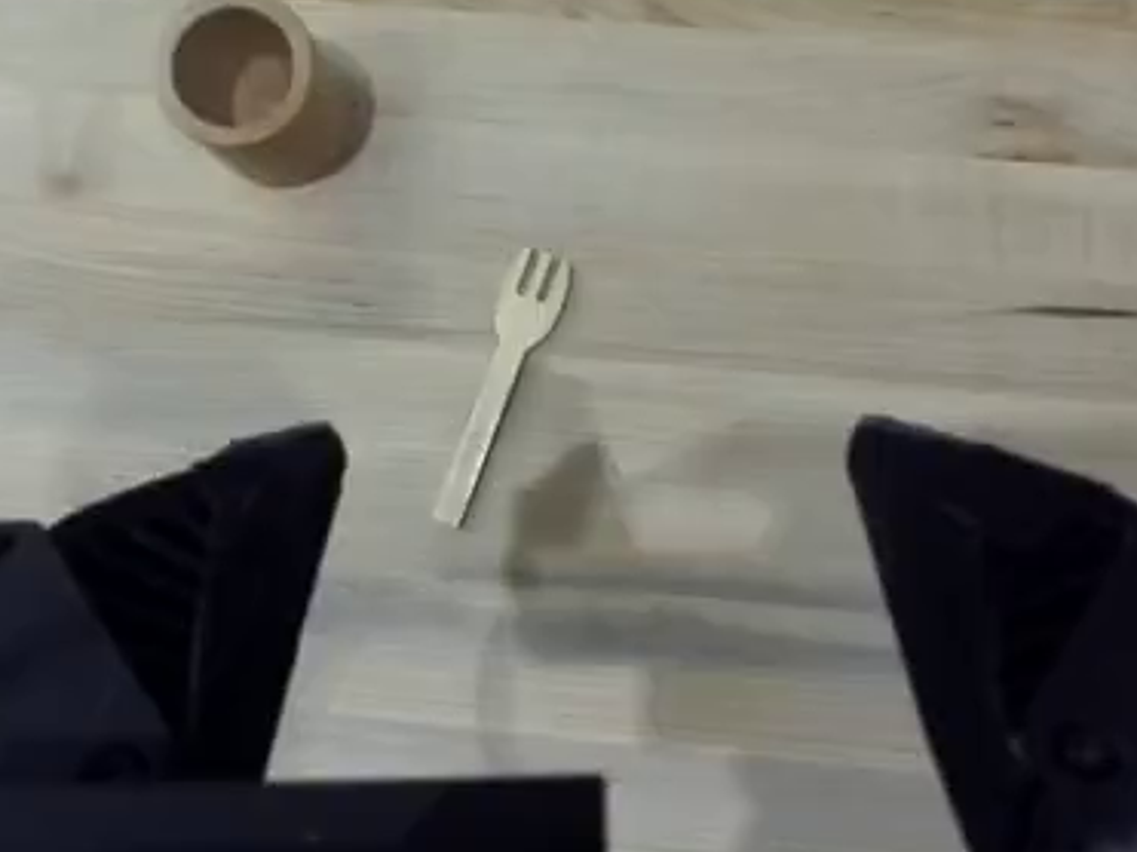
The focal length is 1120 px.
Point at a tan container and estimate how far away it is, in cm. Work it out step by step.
Location: (237, 72)
Opposite edges: (173, 29), (357, 151)
Apparent size = sqrt((357 - 173)^2 + (151 - 29)^2) = 221 px
Actual size: about 7.8 cm
Distance from the camera = focal length * actual size / apparent size = 1120 * 7.8 / 221 = 39.5 cm
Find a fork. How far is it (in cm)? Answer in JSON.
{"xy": [534, 289], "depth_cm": 43.7}
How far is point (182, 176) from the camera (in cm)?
45.1
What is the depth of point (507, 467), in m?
0.434
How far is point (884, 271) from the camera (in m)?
0.436
